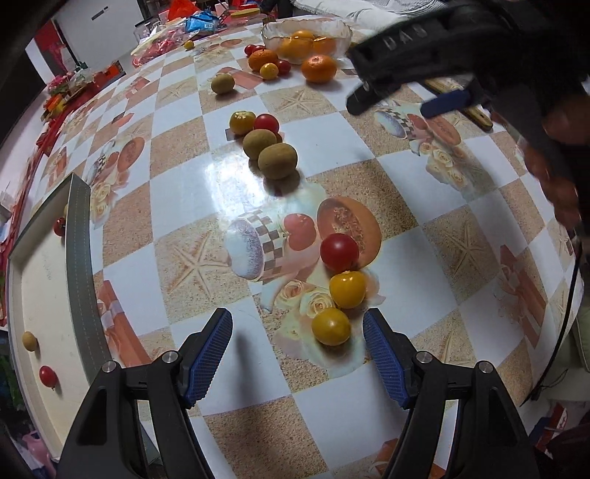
1. The spot at pixel column 394, row 423 and the spot at pixel column 374, row 139: which one is nearer to the camera?
The spot at pixel column 394, row 423 is nearer the lens.
2. depth from camera for the checkered counter seen at column 177, row 155
Maybe 179 mm.
3. Checking: how far is the small round yellow tomato seen at column 331, row 326 from my camera right now?
114 mm.
4. Is the spot at pixel column 131, row 133 at a shallower depth than the spot at pixel column 418, row 172? (yes/no)
No.
5. In this picture, how far from the camera is the spot at pixel column 415, row 132?
Depth: 181 mm.
6. Under 330 mm from the camera, the spot at pixel column 113, row 181? (yes/no)
Yes.
